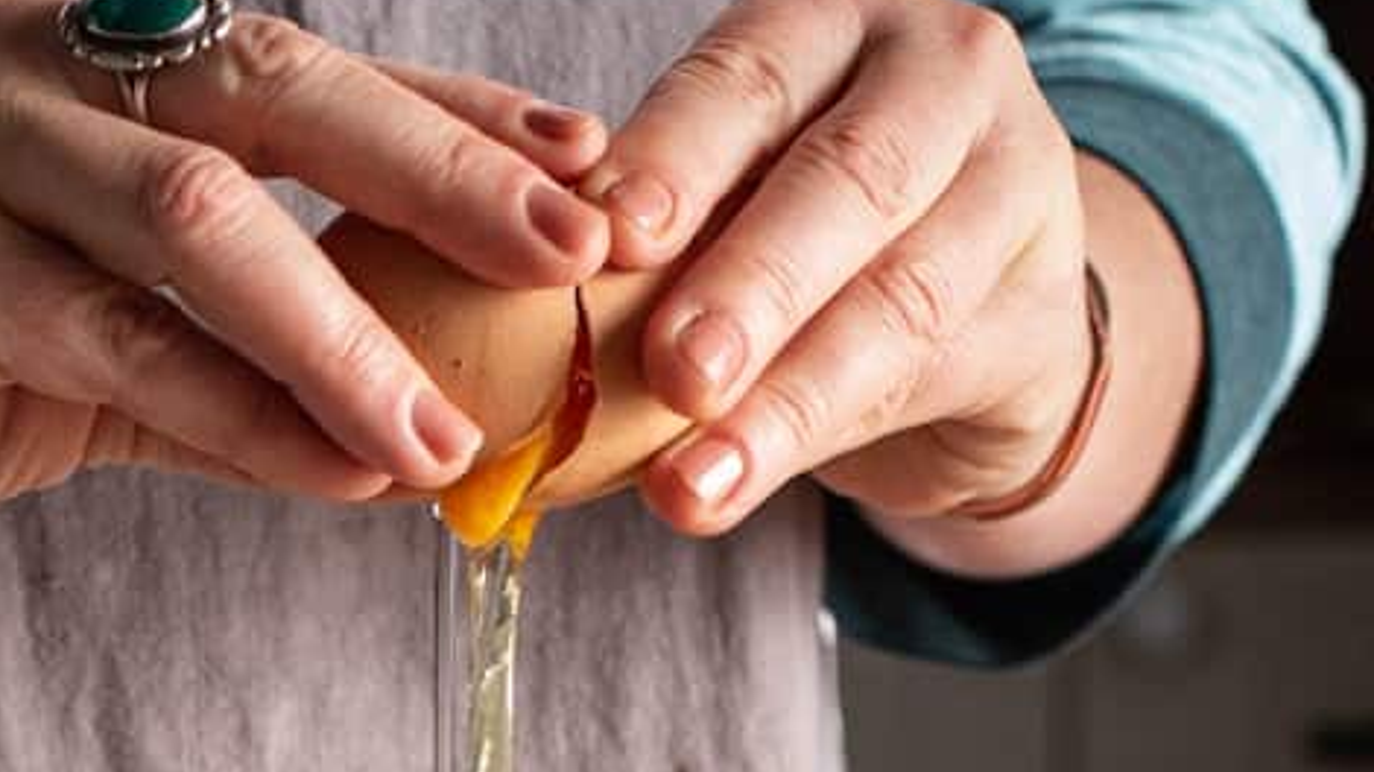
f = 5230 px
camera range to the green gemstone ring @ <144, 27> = 805 millimetres
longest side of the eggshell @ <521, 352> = 62 millimetres
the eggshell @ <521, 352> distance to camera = 798 millimetres
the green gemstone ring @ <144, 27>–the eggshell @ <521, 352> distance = 77 millimetres
